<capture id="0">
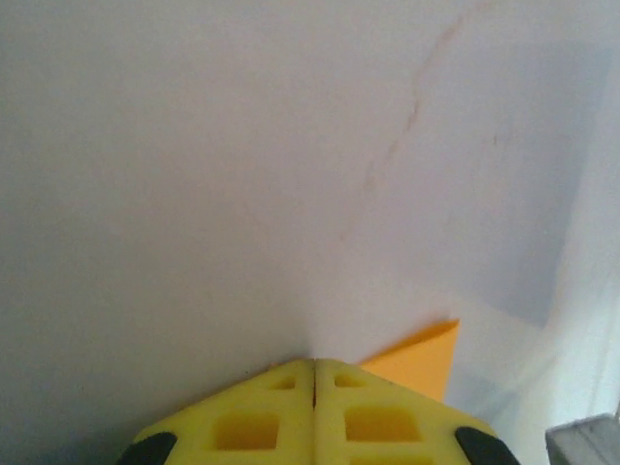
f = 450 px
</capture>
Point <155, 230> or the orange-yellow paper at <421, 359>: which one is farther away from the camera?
Probably the orange-yellow paper at <421, 359>.
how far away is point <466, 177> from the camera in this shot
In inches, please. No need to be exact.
Point <466, 177> sits about 5 in away.
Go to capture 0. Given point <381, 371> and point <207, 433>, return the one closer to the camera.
Point <207, 433>, by the look of it.
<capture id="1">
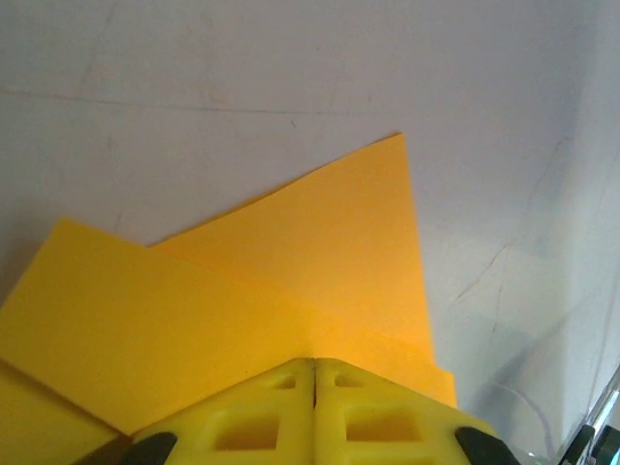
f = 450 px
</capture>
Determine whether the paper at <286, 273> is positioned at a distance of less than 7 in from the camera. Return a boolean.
True
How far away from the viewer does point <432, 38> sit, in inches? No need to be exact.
4 in.
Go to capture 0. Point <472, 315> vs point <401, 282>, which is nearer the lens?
Point <401, 282> is closer.
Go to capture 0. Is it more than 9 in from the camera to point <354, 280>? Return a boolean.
False
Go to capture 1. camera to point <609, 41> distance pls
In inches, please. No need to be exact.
Looks like 8 in.
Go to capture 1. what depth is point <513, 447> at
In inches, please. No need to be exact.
10 in or so.
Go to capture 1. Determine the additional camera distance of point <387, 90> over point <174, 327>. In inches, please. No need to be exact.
It's 1 in deeper.
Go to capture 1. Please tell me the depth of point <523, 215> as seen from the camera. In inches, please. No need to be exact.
Looks like 7 in.
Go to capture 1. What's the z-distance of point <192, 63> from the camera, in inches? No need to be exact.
I'd say 2 in.
